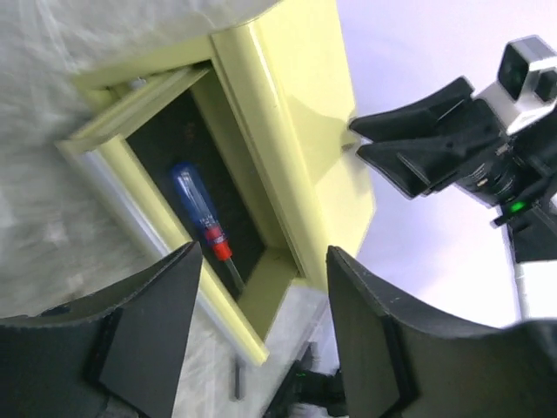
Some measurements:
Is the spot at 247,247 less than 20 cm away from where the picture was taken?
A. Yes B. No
B

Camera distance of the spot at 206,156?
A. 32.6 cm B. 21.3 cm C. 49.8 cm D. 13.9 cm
A

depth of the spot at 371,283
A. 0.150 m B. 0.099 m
B

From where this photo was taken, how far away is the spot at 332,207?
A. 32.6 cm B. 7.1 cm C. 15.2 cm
A

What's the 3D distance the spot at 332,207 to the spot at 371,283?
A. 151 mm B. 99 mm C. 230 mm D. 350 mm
C

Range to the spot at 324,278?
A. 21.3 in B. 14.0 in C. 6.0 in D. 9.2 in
B

